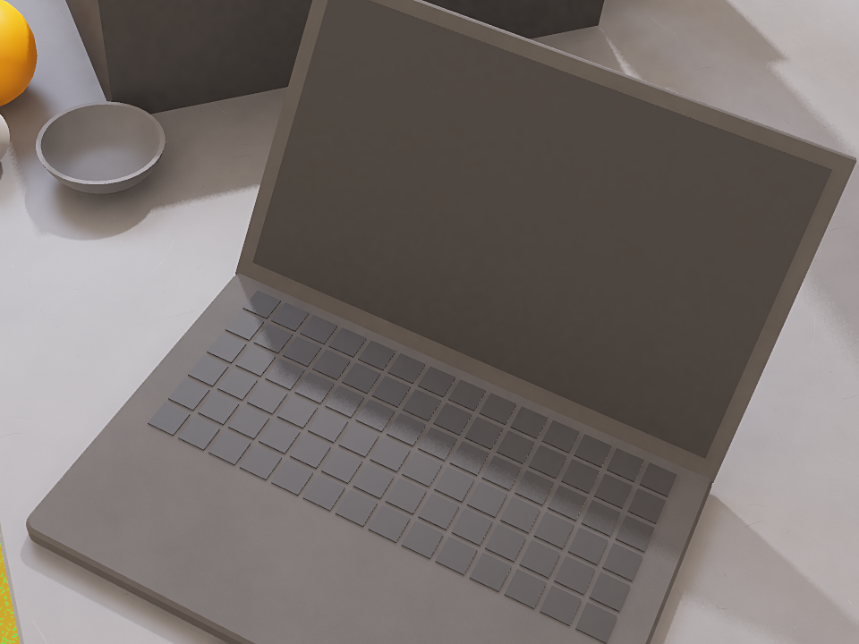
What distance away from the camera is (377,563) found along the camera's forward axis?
1.945ft

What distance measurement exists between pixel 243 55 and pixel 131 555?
1.230 ft

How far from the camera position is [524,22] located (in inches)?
35.36

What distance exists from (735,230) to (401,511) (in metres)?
0.225

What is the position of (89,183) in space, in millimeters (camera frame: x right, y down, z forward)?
(-209, -85, 731)

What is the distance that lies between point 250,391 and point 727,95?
0.448m

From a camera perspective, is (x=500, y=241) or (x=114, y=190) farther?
(x=114, y=190)

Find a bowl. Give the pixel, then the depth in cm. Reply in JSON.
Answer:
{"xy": [100, 146], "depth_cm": 78.5}

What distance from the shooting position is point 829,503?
0.655m

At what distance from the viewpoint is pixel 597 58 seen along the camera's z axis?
0.904m

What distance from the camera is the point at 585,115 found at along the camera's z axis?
0.625 meters

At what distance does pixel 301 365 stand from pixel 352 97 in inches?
6.00

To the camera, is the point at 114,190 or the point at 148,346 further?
the point at 114,190

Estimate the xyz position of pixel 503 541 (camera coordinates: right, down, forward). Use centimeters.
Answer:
(3.8, 11.2, 60.6)

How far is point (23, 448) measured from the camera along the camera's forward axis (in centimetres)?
63.2

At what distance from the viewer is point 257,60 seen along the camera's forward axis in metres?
0.820

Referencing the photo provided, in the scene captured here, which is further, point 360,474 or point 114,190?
point 114,190

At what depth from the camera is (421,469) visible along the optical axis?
63.0 centimetres
